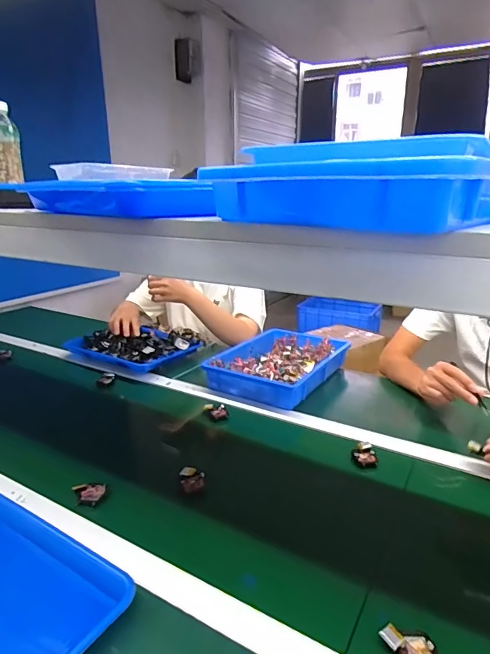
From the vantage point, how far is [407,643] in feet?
1.431

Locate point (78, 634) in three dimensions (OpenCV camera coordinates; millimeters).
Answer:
(-167, 308, 435)

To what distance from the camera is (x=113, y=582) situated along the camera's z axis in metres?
0.474

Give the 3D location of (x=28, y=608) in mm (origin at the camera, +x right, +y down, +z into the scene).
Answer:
(-228, 297, 459)

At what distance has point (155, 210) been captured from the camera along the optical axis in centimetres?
39.3

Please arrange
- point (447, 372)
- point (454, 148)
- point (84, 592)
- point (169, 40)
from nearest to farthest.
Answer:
1. point (454, 148)
2. point (84, 592)
3. point (447, 372)
4. point (169, 40)

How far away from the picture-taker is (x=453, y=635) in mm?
468

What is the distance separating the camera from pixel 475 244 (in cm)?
28.8

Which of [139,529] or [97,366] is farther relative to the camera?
[97,366]

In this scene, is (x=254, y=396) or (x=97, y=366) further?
(x=97, y=366)

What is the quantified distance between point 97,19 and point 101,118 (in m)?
0.465

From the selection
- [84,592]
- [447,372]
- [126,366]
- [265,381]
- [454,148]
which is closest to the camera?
[454,148]

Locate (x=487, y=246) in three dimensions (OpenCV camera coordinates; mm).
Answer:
(159, -52, 284)

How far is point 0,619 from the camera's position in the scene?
45.3 cm

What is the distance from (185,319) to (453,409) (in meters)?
0.814

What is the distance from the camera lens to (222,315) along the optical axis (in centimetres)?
119.0

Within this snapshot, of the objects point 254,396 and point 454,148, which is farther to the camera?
point 254,396

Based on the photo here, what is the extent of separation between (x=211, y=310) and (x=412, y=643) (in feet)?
2.813

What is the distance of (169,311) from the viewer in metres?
1.430

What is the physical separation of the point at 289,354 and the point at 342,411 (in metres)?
0.192

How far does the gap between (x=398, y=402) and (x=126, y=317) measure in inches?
27.43

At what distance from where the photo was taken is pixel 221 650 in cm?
43.0

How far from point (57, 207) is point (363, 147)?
1.089 feet
